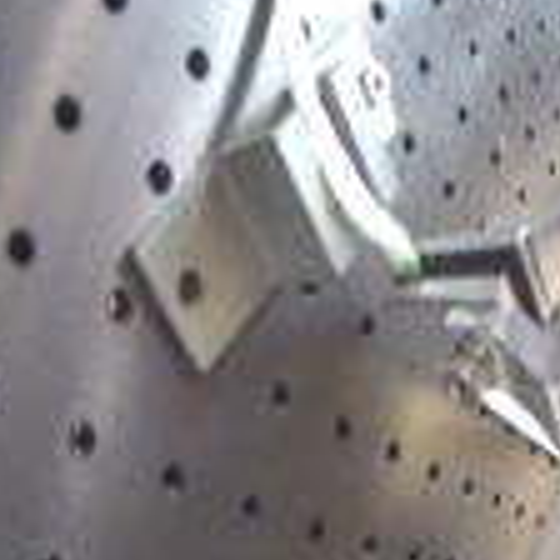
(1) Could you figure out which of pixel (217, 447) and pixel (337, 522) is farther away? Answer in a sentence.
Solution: From the camera's viewpoint, the farther of pixel (217, 447) and pixel (337, 522) is pixel (337, 522).
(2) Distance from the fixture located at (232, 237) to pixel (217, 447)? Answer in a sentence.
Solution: Pixel (217, 447) and the fixture located at (232, 237) are 41mm apart.
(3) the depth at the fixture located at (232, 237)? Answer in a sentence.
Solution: The fixture located at (232, 237) is at a depth of 131mm.
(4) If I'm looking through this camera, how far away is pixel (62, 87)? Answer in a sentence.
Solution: From where the picture was taken, pixel (62, 87) is about 109mm away.
